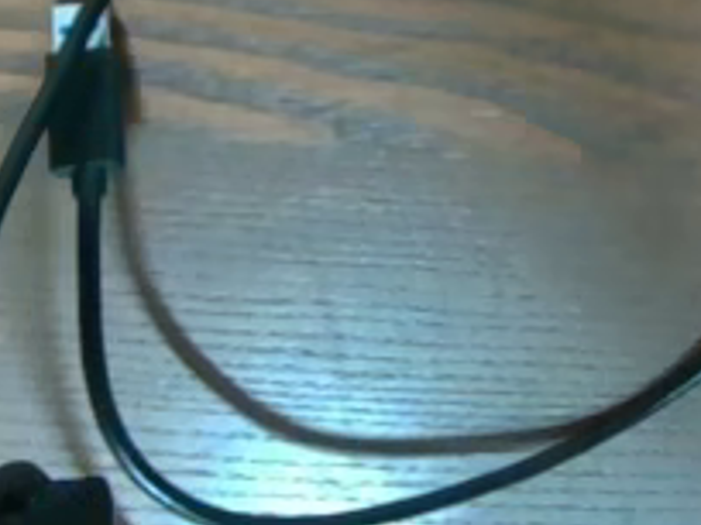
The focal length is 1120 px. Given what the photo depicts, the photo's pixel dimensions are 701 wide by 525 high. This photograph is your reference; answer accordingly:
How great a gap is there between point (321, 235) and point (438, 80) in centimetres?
4.6

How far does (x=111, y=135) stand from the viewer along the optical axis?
0.26m

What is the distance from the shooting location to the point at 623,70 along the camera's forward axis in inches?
10.30

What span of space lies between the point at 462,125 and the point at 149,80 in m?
0.07

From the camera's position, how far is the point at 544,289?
0.27 meters

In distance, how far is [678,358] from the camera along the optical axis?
0.27 m

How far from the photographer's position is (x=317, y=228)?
0.897 ft

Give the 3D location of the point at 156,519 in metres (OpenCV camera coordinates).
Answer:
(-0.044, 0.060, 0.288)

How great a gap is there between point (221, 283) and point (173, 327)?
0.01 meters

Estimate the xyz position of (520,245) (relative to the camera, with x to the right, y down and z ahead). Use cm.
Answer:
(4.2, -0.4, 27.1)

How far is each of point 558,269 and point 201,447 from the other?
95mm

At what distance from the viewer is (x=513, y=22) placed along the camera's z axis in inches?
10.28

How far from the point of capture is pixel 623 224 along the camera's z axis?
0.27 m

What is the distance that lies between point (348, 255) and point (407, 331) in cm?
2.3

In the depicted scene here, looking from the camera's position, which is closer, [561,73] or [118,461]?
[561,73]

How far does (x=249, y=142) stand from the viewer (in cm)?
27.1

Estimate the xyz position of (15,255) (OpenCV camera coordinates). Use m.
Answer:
(-0.074, -0.003, 0.279)

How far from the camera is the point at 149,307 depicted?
0.28 metres

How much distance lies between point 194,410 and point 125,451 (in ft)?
0.06
